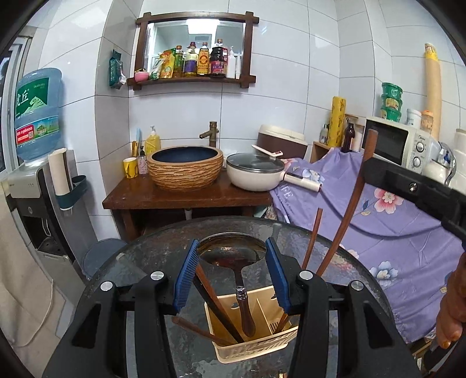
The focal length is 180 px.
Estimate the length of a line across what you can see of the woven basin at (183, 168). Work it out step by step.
Physical span ~ 33.5 cm
Edges: (148, 169), (221, 167)
Span in pixels = sqrt((221 - 148)**2 + (169 - 167)**2) = 73 px
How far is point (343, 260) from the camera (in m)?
0.444
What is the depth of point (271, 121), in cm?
109.5
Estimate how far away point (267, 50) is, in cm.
85.9
